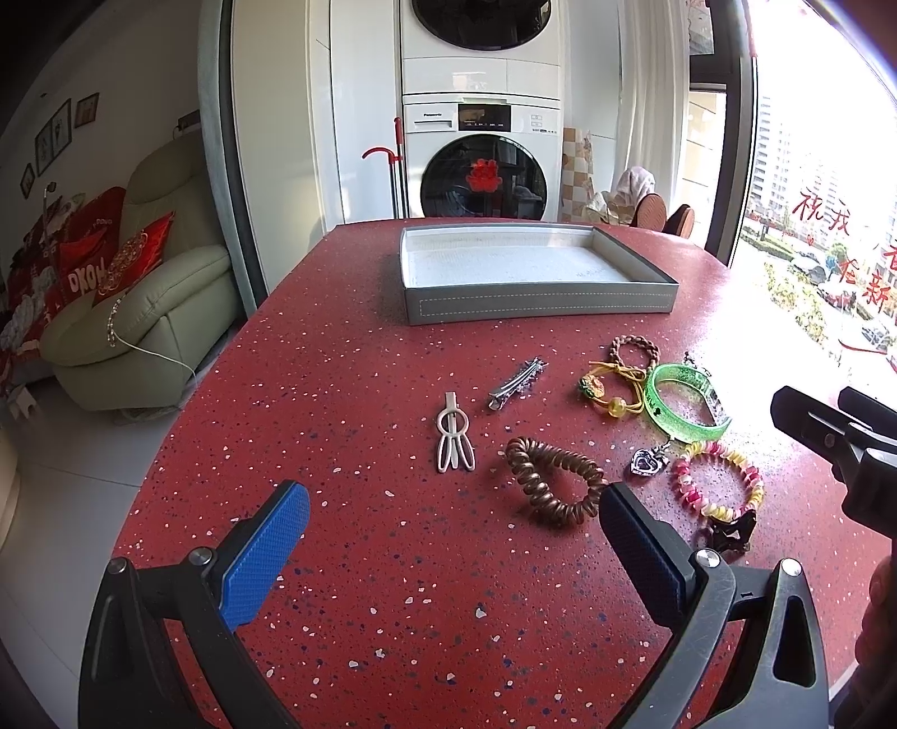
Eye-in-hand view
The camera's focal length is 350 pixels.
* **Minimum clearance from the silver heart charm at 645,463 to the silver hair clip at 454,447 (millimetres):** 91
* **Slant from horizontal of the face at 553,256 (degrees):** 1
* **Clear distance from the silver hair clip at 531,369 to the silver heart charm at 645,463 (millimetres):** 86
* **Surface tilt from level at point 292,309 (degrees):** 0
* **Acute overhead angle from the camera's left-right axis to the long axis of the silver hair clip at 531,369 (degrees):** 49
